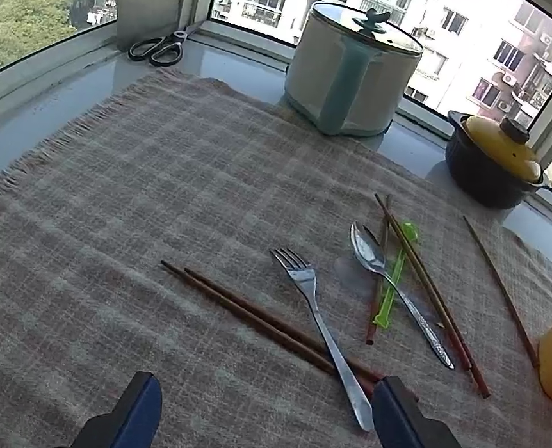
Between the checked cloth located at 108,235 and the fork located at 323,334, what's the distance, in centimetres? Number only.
19.9
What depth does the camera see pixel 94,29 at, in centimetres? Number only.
55.3
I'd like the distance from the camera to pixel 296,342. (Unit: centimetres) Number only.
29.3
